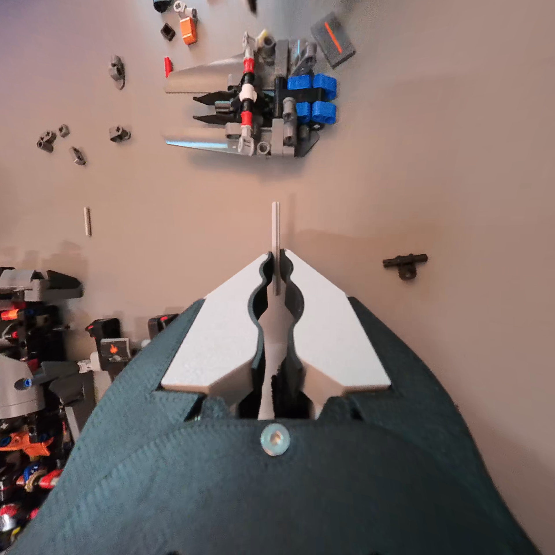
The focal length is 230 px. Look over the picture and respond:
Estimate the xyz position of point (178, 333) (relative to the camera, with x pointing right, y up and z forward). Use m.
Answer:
(-0.033, -0.019, 0.079)

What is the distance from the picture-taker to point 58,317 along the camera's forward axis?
7.94 inches

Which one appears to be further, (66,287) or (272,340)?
(66,287)

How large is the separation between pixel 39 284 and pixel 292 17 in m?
0.259

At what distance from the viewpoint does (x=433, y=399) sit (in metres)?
0.060

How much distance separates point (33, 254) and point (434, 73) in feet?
1.112

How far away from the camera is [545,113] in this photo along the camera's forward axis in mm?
128

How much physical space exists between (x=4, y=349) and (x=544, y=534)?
0.385 m

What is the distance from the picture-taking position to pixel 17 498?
0.171 metres

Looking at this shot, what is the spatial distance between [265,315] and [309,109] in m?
0.133

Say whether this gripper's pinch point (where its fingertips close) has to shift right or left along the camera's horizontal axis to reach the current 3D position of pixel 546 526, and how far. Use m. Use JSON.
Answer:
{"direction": "right", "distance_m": 0.147}

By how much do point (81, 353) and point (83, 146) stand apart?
0.581 feet

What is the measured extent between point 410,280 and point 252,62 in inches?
6.38

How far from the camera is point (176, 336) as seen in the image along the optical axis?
0.256ft

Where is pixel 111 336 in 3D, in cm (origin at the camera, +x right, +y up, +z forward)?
(-13.0, -4.6, 18.3)

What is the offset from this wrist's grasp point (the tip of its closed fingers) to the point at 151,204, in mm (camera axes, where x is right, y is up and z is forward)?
(-100, 42, 32)

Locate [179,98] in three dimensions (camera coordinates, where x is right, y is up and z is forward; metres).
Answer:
(-0.075, 0.137, 0.178)

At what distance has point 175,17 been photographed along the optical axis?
179 mm

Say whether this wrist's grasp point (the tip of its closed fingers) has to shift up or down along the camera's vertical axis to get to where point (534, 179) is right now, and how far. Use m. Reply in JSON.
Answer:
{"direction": "up", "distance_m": 0.039}

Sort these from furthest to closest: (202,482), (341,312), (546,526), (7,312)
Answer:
(7,312) > (546,526) > (341,312) > (202,482)

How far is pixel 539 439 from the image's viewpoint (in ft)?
0.420

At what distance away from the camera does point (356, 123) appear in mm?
150

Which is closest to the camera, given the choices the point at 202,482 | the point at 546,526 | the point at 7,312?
the point at 202,482

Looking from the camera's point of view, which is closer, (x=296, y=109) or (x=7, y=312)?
(x=296, y=109)

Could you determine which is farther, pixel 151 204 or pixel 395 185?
pixel 151 204

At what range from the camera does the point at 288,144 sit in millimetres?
142

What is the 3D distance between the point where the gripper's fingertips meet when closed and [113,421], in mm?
115
